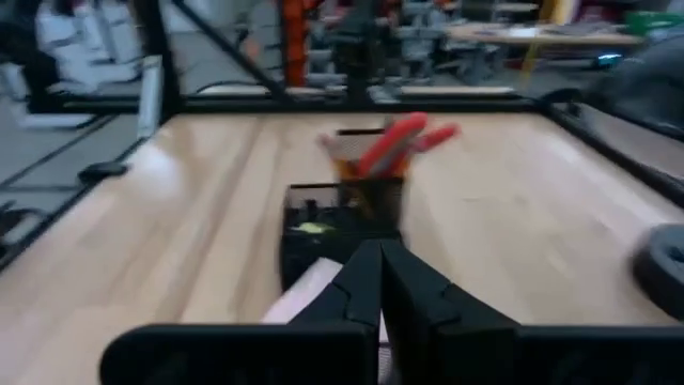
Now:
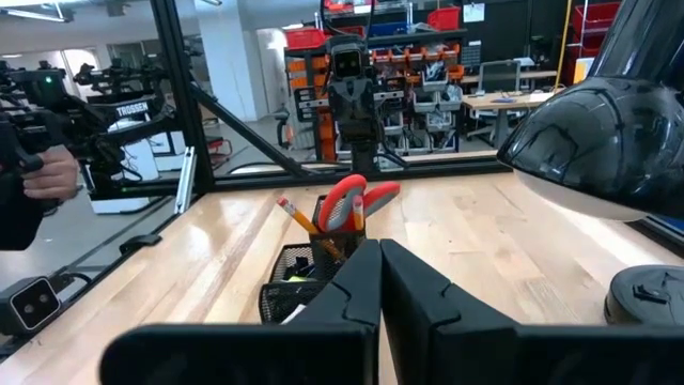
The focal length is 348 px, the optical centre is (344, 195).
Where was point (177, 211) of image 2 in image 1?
[142, 134]
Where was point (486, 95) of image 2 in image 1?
[467, 25]
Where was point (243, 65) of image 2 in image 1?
out of view
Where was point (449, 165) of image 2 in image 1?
[448, 100]
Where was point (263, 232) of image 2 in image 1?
[252, 165]
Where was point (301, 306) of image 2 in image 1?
[324, 260]
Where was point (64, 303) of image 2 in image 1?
[15, 245]
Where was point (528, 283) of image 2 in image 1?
[549, 237]
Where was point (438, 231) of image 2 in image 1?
[448, 174]
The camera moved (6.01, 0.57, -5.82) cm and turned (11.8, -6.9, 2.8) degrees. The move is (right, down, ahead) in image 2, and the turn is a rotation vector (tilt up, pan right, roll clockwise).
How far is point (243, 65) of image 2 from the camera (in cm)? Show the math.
Match in image 1: out of view, so can't triangulate
Depth ≈ 489.0 cm
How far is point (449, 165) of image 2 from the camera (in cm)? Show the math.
Match in image 1: (448, 100)
Lens distortion: small
With the camera's turn undone = (448, 100) rotated by (-11.8, 6.9, -2.8) degrees = (488, 166)
Disparity in x = 488 − 449 = 39 px
Pixels from centre = 488 − 344 = 144 px
Depth = (focal length × move right − pixels from centre × move ahead) / disparity = (348 × 6.01 − 144 × (-5.82)) / 39 = (2091.48 − (-838.08)) / 39 = 2929.56 / 39 = 75.1 cm
